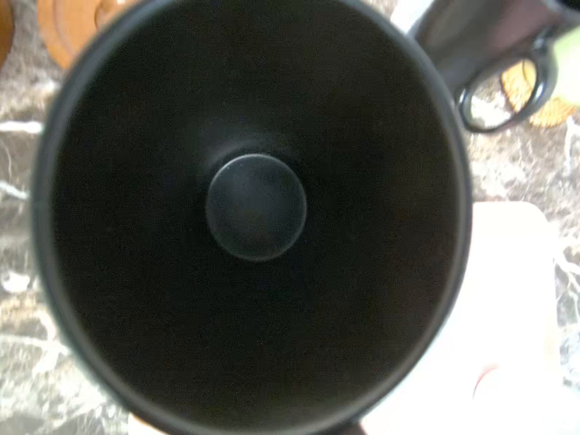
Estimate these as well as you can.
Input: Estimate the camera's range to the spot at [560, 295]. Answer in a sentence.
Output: The z-distance from the camera to the spot at [560, 295] is 26.3 cm.
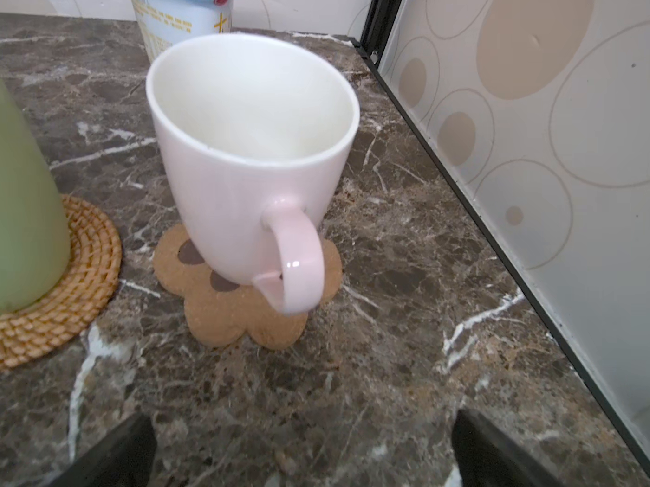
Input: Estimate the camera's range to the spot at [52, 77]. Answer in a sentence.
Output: The z-distance from the camera to the spot at [52, 77] is 25.7 cm.
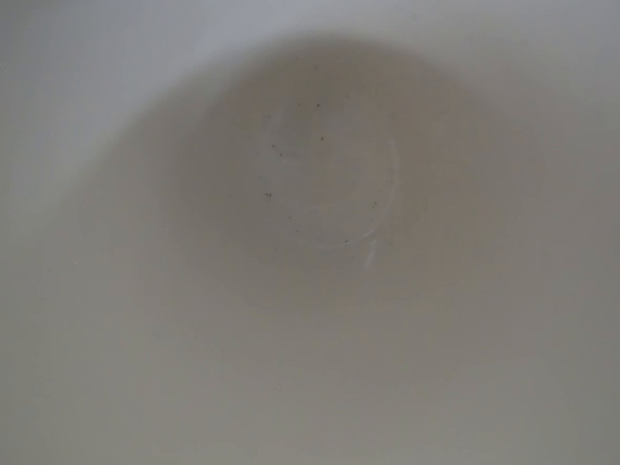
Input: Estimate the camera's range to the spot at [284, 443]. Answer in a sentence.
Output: The z-distance from the camera to the spot at [284, 443] is 10.2 cm.
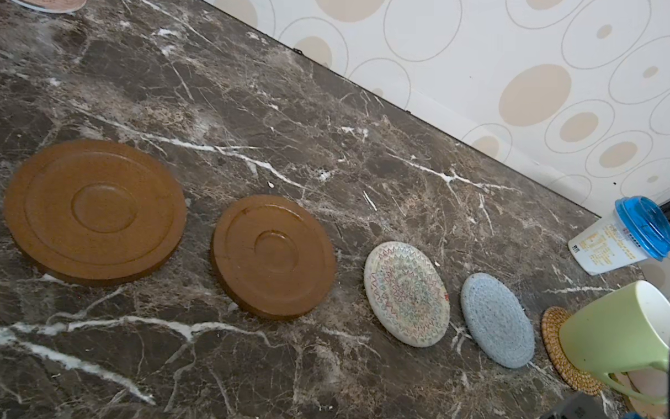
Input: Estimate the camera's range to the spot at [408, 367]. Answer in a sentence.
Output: The z-distance from the camera to the spot at [408, 367] is 33.1 cm.
